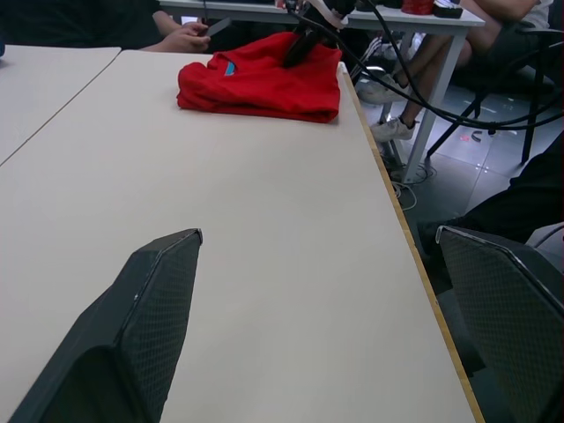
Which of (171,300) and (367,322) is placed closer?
(171,300)

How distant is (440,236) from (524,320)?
38 millimetres

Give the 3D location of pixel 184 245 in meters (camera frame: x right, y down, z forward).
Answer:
(-0.024, 0.009, 0.086)

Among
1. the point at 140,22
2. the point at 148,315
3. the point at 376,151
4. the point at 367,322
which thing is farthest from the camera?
the point at 140,22

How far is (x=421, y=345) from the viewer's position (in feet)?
0.687

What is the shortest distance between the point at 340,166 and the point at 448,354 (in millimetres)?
209

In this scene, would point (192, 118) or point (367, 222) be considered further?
point (192, 118)

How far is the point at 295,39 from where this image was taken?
478mm

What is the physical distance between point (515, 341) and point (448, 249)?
0.032 metres

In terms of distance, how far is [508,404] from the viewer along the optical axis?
2.80 inches

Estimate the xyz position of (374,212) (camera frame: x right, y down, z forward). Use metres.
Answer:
(0.083, 0.002, 0.307)

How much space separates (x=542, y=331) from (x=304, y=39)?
474 mm

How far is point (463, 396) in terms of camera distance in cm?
18.7

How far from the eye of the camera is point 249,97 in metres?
0.436

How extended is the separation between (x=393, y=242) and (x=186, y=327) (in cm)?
22.4

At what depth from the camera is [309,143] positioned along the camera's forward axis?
0.394m

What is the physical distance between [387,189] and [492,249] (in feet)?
0.863

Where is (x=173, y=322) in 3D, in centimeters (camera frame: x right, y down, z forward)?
(-2.3, 2.4, 7.6)

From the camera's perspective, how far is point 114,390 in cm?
5.8

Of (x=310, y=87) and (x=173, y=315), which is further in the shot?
(x=310, y=87)

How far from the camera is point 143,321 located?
62 mm

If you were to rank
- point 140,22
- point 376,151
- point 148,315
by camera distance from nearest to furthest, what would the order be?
1. point 148,315
2. point 376,151
3. point 140,22

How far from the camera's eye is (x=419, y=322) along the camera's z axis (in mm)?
222
